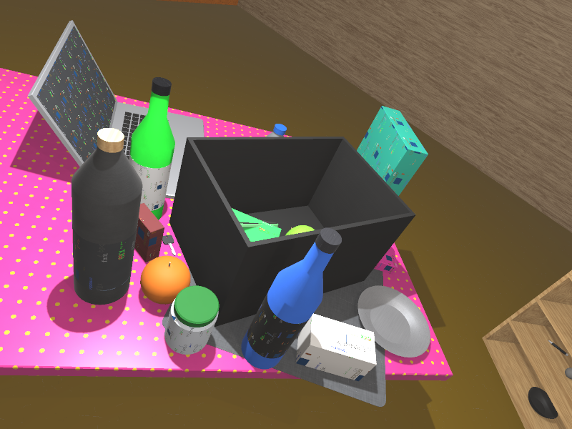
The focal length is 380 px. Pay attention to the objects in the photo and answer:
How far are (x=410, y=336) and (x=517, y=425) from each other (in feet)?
3.561

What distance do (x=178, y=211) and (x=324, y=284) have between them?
333mm

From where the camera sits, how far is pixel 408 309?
85.9 centimetres

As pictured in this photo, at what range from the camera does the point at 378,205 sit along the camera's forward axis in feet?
2.693

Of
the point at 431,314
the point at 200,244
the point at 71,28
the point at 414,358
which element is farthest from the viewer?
the point at 431,314

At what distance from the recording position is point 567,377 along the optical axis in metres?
1.515

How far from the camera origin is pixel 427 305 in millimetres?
1801

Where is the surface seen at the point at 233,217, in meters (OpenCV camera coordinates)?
(-0.079, 0.004, 0.575)

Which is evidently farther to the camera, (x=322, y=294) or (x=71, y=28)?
(x=71, y=28)

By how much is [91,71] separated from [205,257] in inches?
23.12

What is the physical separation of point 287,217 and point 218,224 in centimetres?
36.1

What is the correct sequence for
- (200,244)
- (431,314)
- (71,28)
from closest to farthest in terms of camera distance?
(200,244)
(71,28)
(431,314)

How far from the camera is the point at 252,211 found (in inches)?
36.26

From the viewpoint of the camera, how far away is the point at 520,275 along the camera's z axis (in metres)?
2.260

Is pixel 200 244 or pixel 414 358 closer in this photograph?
pixel 200 244

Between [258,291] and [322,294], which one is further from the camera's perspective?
[258,291]

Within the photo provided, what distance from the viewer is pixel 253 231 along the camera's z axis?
0.772 metres

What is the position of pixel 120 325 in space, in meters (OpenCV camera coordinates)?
(-0.270, 0.182, 0.625)

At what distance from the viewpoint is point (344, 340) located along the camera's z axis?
669 millimetres

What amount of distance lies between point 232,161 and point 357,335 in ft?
1.339

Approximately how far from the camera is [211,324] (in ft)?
1.940

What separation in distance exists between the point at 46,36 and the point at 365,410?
2698 millimetres

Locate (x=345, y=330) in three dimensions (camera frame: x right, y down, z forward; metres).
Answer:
(0.107, 0.208, 0.685)
